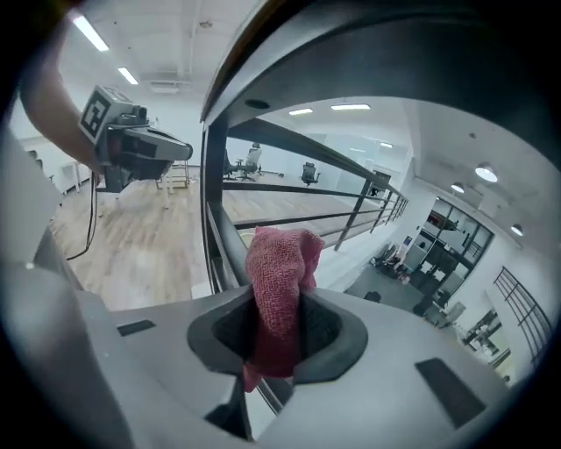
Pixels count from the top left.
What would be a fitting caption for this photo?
A gripper holds a pink-red cloth beside a dark railing in a bright indoor space.
What's the depth of the pink-red terry cloth seen at x=279, y=273 in this frame? Answer in cm. Return JSON.
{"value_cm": 10}
Distance to point x=198, y=162 exceeds distance to point x=378, y=145 by how much? Answer in cm. Return JSON.
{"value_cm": 142}
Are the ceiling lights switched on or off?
The ceiling lights are switched on.
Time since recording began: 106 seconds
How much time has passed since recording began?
106 seconds have passed since recording began.
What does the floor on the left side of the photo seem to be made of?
It seems to be made of light wood or wood-look planks.
Camera-to-point x=204, y=269 range? Answer in cm. Return JSON.
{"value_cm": 98}
What's the straight distance from point x=378, y=145 over to the pink-red terry cloth seen at x=279, y=273? Answer in cm. Return JSON.
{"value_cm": 523}
